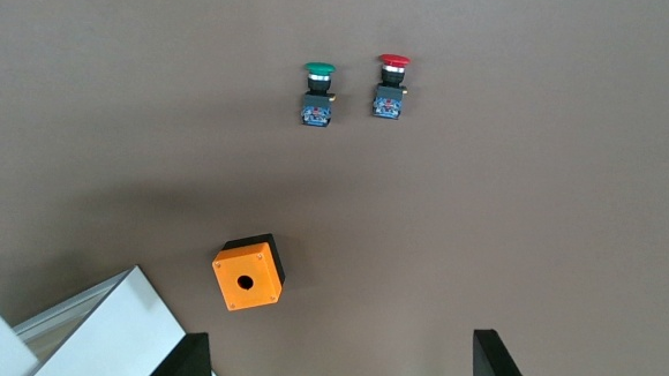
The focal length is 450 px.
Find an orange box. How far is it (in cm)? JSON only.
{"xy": [247, 265], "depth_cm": 59.7}
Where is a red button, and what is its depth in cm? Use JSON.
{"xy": [398, 61], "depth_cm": 55.3}
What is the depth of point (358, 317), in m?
0.69
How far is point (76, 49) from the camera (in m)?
0.58
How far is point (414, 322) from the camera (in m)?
0.69
